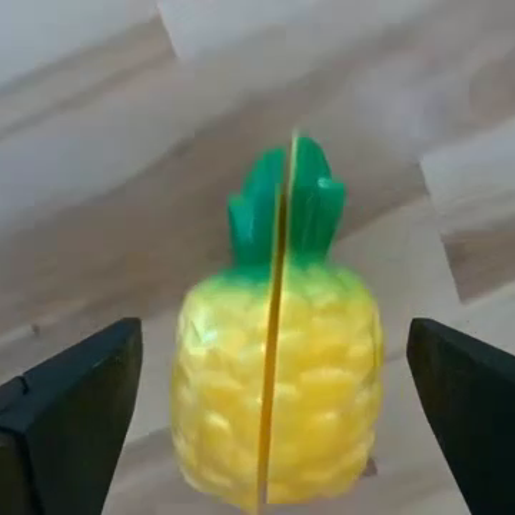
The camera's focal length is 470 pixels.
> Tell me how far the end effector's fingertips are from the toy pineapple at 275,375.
About 2 cm.
